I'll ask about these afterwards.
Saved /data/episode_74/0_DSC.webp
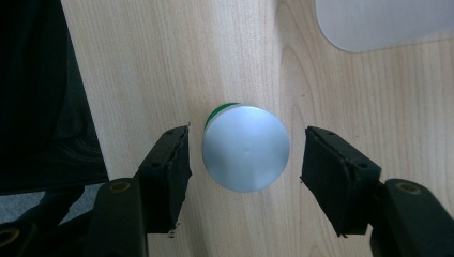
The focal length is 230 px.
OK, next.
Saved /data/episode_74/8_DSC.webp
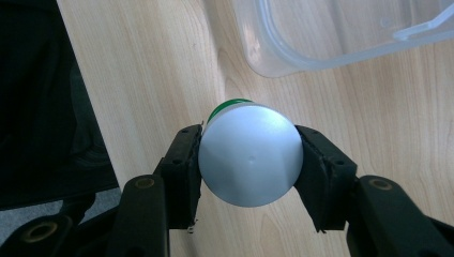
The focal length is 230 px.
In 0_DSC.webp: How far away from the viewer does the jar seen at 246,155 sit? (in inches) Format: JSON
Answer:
{"result_in": 3.5}
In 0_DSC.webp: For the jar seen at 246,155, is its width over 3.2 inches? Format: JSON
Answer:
{"result": false}
